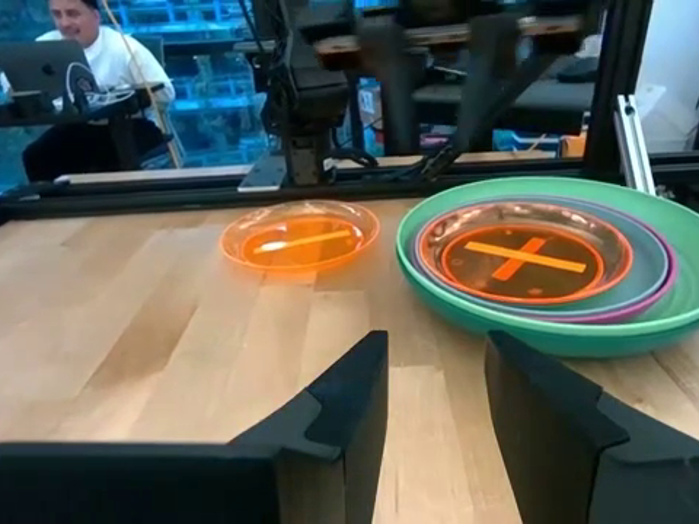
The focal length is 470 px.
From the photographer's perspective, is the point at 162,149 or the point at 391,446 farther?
the point at 162,149

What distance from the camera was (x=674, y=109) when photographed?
2.820 m

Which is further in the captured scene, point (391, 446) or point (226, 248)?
point (226, 248)

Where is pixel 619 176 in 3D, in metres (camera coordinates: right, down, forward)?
(0.318, -0.101, 0.528)

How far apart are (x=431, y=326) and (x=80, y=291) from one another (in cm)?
30.8

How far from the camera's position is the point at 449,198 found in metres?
0.437

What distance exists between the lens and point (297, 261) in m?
0.448

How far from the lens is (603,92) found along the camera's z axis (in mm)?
501

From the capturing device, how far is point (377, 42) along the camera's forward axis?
11.95 inches

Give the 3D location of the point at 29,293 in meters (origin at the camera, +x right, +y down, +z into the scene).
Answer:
(-0.278, 0.028, 0.435)

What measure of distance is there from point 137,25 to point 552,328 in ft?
11.310

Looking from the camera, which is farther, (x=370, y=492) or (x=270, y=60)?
(x=270, y=60)

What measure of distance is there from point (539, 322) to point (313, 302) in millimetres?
183

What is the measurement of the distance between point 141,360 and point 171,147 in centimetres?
218.6

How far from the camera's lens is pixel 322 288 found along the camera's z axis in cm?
40.1

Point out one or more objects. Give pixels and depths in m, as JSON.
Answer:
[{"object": "plates", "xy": [504, 318], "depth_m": 0.275}, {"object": "orange plate", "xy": [522, 258], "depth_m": 0.355}]

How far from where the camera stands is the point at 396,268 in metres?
0.420

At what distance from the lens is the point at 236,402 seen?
295 mm
